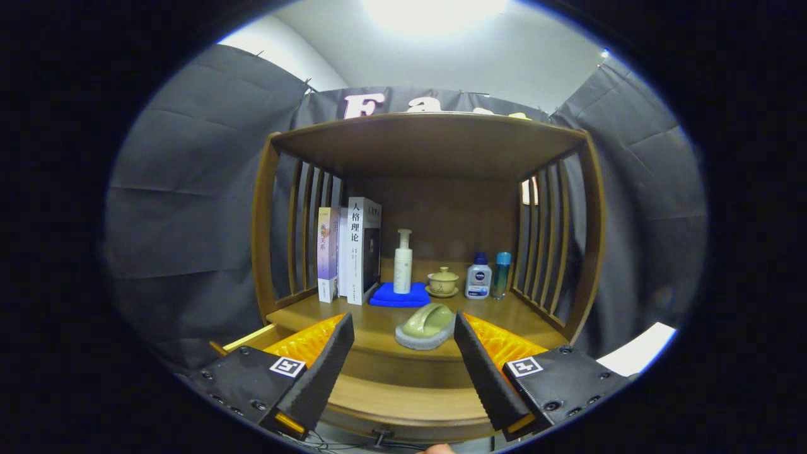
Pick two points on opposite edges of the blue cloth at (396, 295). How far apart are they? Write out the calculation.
True size ≈ 12.9 cm
Endpoints: (372, 295), (429, 295)
Size in pixels = 429 - 372 = 57 px
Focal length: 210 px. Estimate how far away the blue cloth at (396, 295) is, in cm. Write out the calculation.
Distance from the camera = focal length × true size / size in pixels = 210 × 12.9 / 57 = 47.5 cm
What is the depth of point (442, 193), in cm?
58.8
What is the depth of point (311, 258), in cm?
46.4
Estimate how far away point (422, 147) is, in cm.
36.6
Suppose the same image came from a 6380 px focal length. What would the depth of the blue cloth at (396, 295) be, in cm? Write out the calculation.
Distance from the camera = focal length × true size / size in pixels = 6380 × 12.9 / 57 = 1443.9 cm
